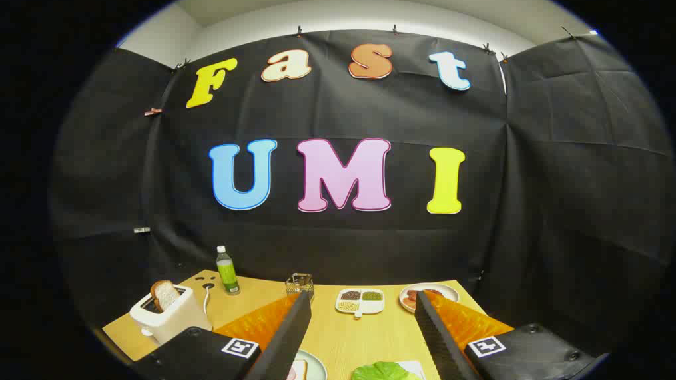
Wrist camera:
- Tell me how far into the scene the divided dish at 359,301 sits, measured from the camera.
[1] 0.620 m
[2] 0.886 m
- [1] 0.620 m
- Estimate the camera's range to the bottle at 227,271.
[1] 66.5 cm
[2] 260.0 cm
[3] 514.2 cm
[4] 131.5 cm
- [1] 66.5 cm
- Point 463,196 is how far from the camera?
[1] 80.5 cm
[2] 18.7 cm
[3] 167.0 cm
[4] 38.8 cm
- [1] 80.5 cm
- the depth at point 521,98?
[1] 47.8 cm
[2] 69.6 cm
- [2] 69.6 cm
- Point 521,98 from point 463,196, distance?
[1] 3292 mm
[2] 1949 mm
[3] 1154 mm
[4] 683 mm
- [4] 683 mm
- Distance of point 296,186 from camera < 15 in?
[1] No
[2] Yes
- [1] No
